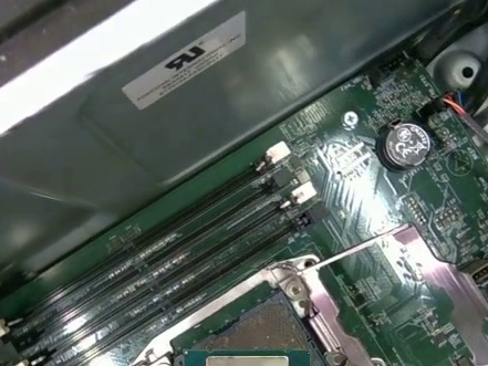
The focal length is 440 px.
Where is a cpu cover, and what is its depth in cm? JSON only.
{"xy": [454, 294], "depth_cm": 14.7}
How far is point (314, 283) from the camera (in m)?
0.19
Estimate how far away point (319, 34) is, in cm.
13.1
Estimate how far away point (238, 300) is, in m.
0.20
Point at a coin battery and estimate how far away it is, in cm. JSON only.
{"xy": [404, 140], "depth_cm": 19.7}
